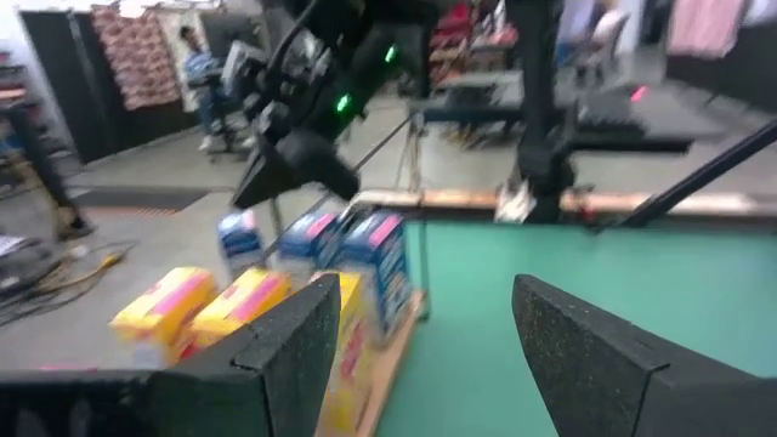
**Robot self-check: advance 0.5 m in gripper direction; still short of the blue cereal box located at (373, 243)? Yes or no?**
no

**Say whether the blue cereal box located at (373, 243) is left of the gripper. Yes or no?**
yes

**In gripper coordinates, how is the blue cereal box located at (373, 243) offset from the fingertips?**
left: 0.028 m; down: 0.088 m; forward: 0.241 m

